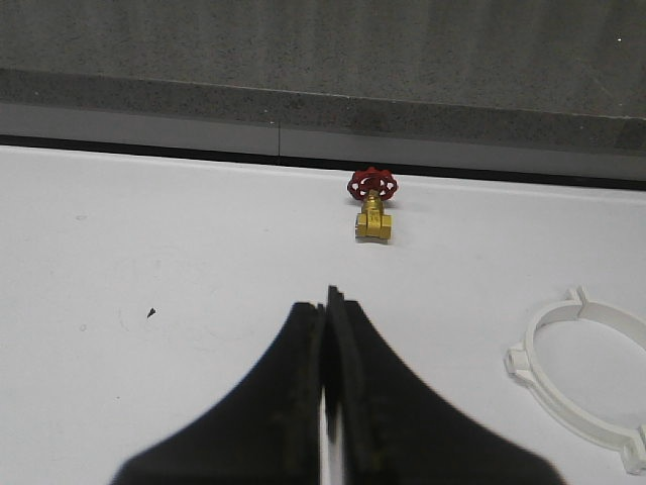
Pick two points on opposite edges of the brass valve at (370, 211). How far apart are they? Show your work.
Physical span ~ 7.2 cm
Opposite edges: (368, 236), (374, 168)
Span in pixels = sqrt((374 - 368)**2 + (236 - 168)**2) = 68 px
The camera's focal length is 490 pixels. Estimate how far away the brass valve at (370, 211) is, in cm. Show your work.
Depth = focal length * physical span / span in pixels = 490 * 7.2 / 68 = 51.9 cm
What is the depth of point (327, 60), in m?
0.60
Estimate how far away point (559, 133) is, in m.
0.53
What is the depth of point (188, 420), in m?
0.34
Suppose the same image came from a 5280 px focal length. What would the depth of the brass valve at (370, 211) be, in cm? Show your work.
Depth = focal length * physical span / span in pixels = 5280 * 7.2 / 68 = 559.1 cm
